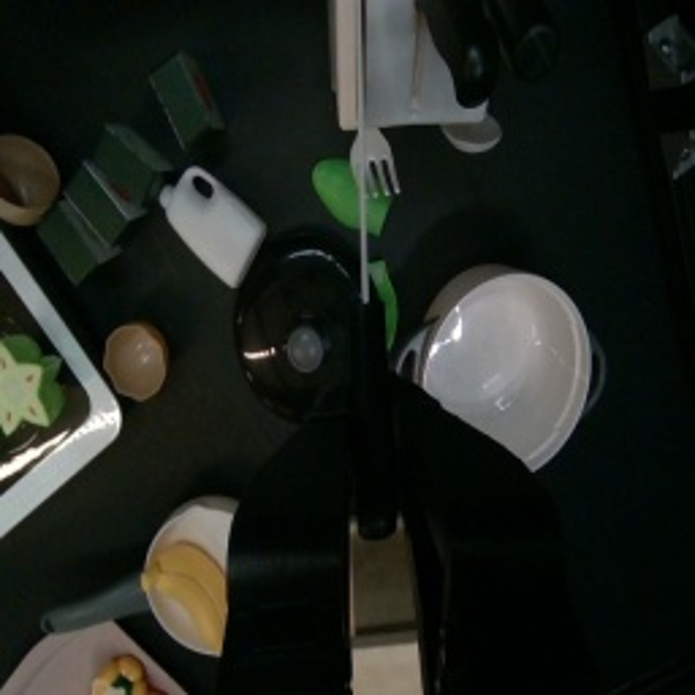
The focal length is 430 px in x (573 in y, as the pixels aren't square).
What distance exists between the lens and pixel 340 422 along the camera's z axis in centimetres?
10.7

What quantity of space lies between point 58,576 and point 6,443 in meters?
0.120

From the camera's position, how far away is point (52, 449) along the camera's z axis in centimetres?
31.1

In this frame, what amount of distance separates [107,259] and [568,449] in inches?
14.65

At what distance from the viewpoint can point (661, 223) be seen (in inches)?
12.28

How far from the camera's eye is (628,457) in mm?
363

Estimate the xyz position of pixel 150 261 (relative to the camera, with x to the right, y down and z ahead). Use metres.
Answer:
(-0.146, -0.046, 0.312)

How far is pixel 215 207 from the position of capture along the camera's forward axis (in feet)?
0.928

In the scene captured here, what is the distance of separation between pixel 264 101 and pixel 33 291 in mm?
181

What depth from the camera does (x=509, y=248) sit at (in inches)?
12.48

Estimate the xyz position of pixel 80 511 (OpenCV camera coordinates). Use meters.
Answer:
(-0.229, 0.106, 0.359)

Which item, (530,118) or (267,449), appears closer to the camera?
(530,118)

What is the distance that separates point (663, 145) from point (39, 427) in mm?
460

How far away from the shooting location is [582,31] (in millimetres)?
284

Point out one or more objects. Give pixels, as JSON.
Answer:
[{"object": "cleaver", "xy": [362, 286]}]

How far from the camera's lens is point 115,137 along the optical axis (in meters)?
0.255

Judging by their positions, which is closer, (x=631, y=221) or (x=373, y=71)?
(x=373, y=71)
